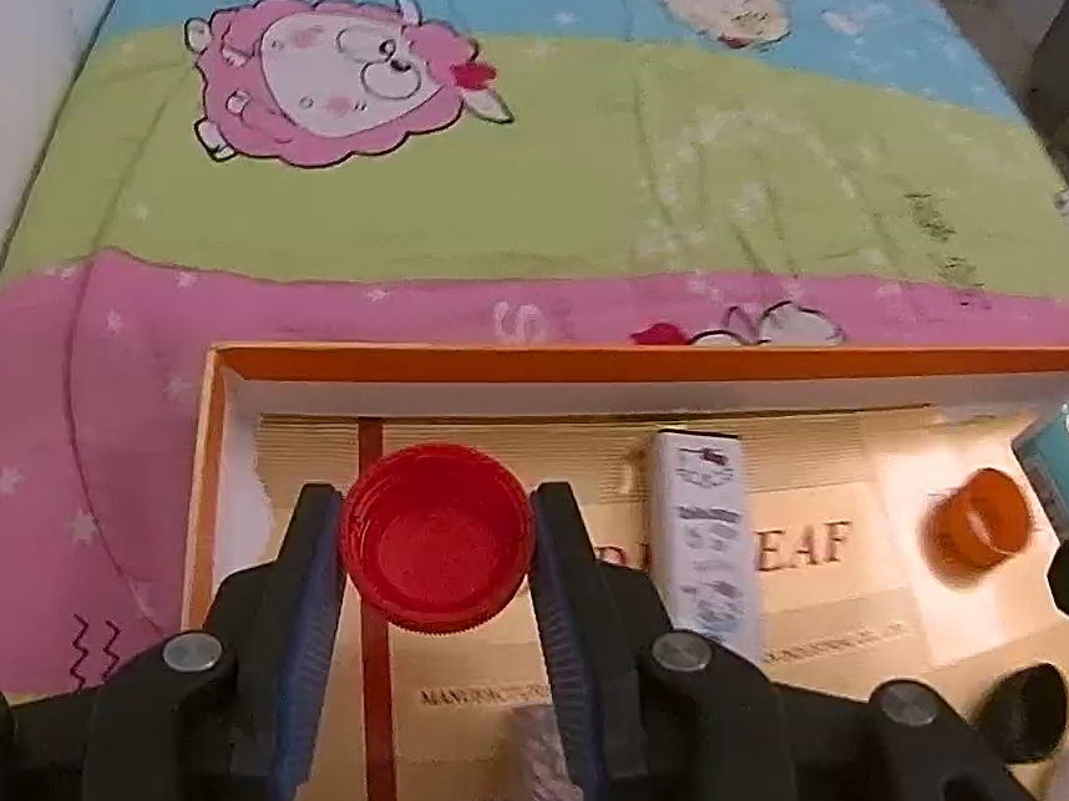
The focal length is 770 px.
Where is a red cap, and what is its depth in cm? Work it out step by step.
Position in the image: (437, 520)
Edges: (436, 444), (436, 633)
Span in pixels = 633 - 444 = 189 px
Actual span ≈ 3.1 cm
Depth = focal length × actual span / span in pixels = 770 × 3.1 / 189 = 12.6 cm
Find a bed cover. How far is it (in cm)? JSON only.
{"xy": [396, 87], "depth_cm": 27.8}
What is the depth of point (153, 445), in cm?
18.5
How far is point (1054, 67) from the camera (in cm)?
121.8
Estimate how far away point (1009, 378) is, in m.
0.207
